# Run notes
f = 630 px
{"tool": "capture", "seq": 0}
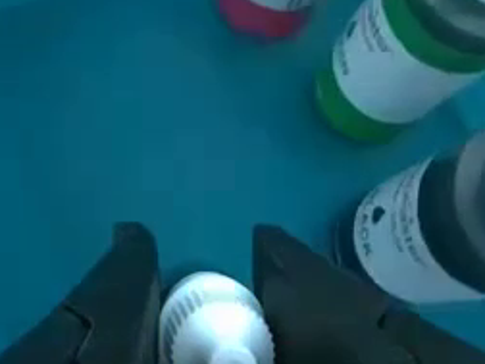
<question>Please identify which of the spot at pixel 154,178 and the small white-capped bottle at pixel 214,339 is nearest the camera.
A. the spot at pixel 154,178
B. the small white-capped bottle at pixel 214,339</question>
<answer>B.</answer>
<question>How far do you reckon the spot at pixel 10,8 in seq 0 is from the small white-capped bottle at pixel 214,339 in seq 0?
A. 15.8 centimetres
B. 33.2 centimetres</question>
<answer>A.</answer>
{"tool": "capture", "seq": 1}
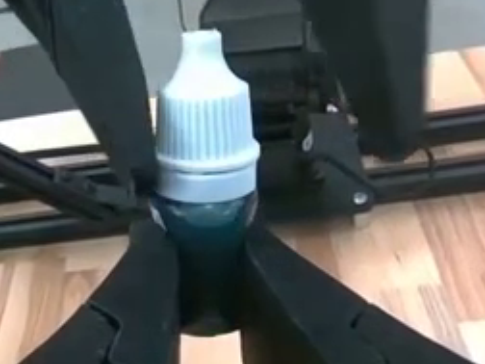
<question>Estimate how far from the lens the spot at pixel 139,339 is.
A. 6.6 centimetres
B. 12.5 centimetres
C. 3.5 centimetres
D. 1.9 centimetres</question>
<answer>A.</answer>
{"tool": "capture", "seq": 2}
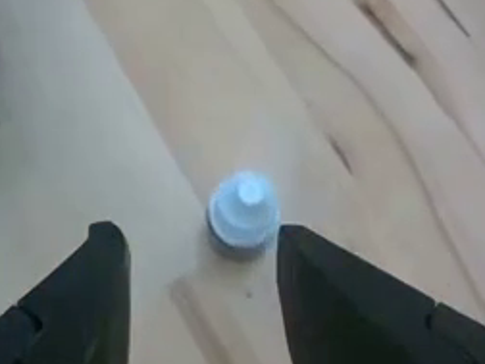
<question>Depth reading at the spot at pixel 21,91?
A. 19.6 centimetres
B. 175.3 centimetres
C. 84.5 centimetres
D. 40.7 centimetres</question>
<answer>A.</answer>
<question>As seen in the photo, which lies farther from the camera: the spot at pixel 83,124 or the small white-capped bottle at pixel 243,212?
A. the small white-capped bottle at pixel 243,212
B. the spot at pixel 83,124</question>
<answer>B.</answer>
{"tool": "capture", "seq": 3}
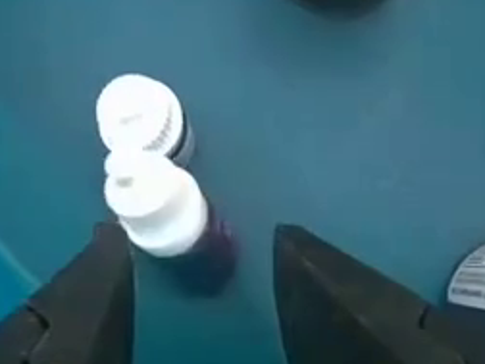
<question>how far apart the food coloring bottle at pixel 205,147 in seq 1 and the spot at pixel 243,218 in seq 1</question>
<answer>1.3 centimetres</answer>
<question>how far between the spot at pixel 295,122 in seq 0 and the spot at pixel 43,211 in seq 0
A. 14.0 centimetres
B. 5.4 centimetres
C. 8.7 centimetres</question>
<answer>C.</answer>
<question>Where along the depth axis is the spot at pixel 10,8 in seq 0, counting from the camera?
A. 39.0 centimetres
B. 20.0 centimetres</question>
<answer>B.</answer>
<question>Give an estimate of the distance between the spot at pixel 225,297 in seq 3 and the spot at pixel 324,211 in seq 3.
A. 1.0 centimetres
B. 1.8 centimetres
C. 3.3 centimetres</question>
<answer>C.</answer>
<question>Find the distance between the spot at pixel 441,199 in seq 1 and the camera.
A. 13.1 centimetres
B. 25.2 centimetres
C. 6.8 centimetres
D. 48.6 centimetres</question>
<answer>D.</answer>
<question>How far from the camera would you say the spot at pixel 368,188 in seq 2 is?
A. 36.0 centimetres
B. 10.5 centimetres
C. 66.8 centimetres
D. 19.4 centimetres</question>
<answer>D.</answer>
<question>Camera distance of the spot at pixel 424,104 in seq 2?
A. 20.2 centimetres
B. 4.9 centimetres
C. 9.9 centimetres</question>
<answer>A.</answer>
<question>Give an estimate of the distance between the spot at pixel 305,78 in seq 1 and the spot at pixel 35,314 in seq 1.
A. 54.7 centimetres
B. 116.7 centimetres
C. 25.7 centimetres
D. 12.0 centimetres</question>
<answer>C.</answer>
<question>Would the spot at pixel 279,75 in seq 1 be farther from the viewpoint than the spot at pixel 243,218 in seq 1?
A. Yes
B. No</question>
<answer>A.</answer>
